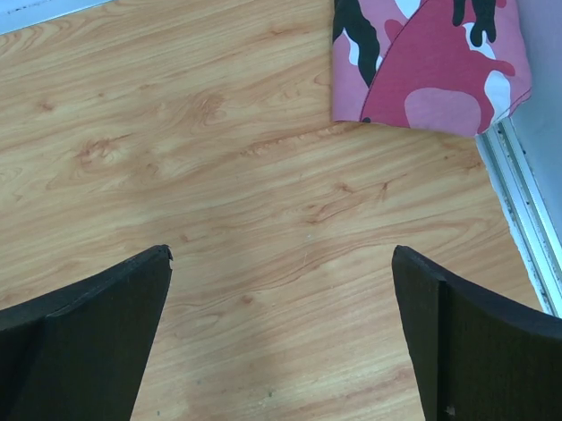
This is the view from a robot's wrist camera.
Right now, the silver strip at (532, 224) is 33cm from the gripper tips.
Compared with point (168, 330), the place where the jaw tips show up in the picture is higher.
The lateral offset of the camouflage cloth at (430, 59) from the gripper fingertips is 12cm to the right.
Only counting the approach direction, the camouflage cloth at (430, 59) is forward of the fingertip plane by 23cm.
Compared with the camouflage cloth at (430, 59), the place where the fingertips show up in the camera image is lower.
